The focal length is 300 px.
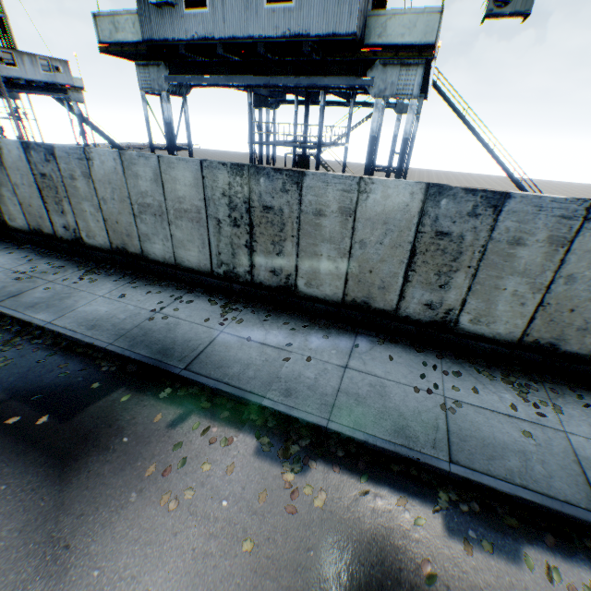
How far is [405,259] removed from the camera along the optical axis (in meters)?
6.12

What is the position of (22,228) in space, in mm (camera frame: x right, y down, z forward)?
(-9573, -2349, 10367)

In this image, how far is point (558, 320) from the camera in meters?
5.63

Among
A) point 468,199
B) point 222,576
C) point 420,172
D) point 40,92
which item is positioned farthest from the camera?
point 420,172

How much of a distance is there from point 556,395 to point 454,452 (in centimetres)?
284

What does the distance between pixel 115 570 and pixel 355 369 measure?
448 cm

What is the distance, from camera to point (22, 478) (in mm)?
4098

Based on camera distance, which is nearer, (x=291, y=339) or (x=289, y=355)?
(x=289, y=355)

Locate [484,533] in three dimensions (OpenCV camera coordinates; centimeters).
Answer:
(244, 307, 382)

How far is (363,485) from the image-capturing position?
425 cm

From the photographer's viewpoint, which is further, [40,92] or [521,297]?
[40,92]

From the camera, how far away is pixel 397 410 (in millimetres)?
5180

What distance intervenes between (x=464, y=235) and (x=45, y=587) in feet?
25.0

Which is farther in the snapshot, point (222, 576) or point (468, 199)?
point (468, 199)

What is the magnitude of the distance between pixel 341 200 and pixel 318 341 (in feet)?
10.1

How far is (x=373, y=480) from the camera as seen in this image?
14.2ft

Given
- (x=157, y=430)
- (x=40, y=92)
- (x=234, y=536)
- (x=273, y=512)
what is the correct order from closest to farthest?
(x=234, y=536)
(x=273, y=512)
(x=157, y=430)
(x=40, y=92)

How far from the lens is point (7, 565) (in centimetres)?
331

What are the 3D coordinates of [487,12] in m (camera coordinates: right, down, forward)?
(4.09, -6.04, 6.30)

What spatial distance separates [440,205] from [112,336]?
23.9 feet

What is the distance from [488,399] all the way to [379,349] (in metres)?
2.18

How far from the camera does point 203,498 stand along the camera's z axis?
4004mm

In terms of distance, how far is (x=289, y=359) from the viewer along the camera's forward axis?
20.0ft
